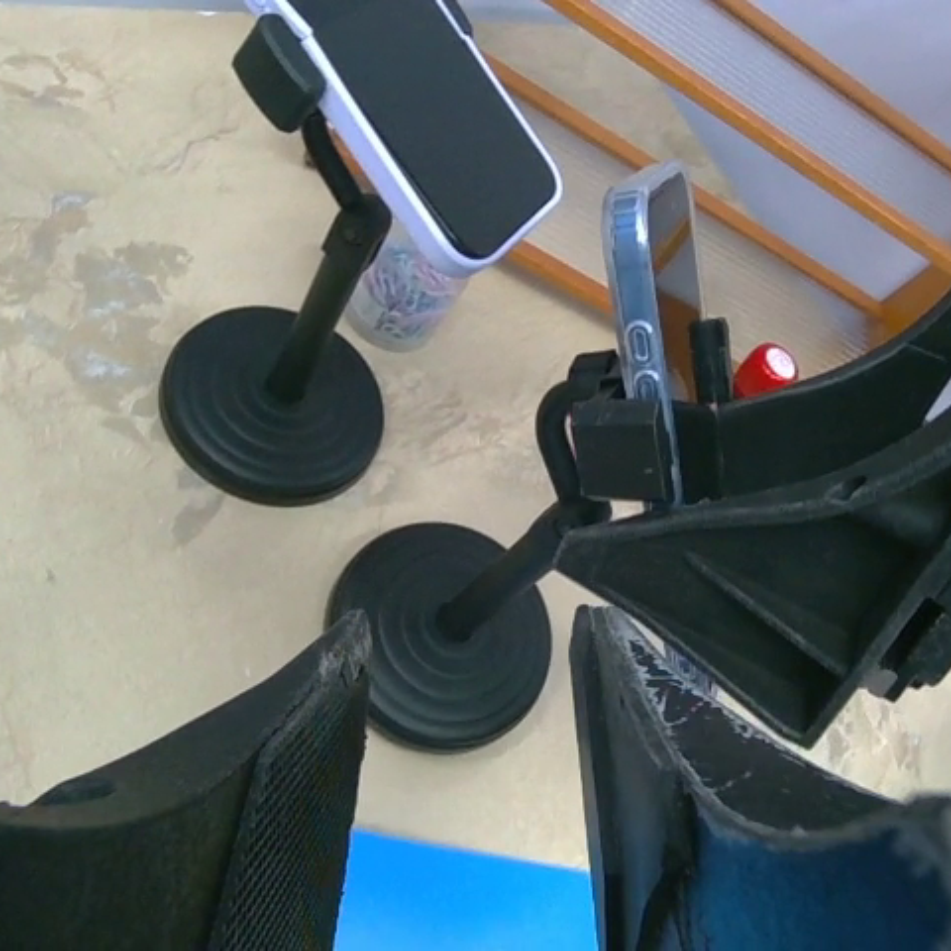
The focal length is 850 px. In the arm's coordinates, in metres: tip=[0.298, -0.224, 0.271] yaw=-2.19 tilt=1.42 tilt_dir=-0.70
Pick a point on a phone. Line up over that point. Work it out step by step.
Phone: pixel (646, 203)
Going straight down, the gripper lands at: (222, 855)
Error right in the picture ≈ 0.027 m
Error up in the picture ≈ 0.102 m
Picture right, in the arm's axes = (cos(yaw), sin(yaw)) = (cos(-2.19), sin(-2.19)) = (-0.580, -0.814)
Picture up, in the arm's axes = (-sin(yaw), cos(yaw)) = (0.814, -0.580)
Move = error right * picture right + error up * picture up = 0.027 * (-0.580, -0.814) + 0.102 * (0.814, -0.580) = (0.067, -0.081) m
Target = tip + move = (0.298, -0.224) + (0.067, -0.081) = (0.365, -0.305) m
Distance to move = sqrt(0.067^2 + (-0.081)^2) = 0.105 m
Lined up before the move (within 0.02 m)? 0.105 >= 0.02, so no
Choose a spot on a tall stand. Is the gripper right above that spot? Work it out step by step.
Tall stand: pixel (272, 415)
Going straight down, the gripper lands at: (222, 855)
Error right in the picture ≈ -0.017 m (as if seen from straight overhead; perspective puts the point's pixel right of the landing spot)
Error up in the picture ≈ 0.198 m
Picture right, in the arm's axes = (cos(yaw), sin(yaw)) = (cos(-2.19), sin(-2.19)) = (-0.580, -0.814)
Picture up, in the arm's axes = (-sin(yaw), cos(yaw)) = (0.814, -0.580)
Move = error right * picture right + error up * picture up = -0.017 * (-0.580, -0.814) + 0.198 * (0.814, -0.580) = (0.171, -0.101) m
Target = tip + move = (0.298, -0.224) + (0.171, -0.101) = (0.469, -0.325) m
Distance to move = sqrt(0.171^2 + (-0.101)^2) = 0.199 m
Lined up (within 0.02 m)? 0.199 >= 0.02, so no
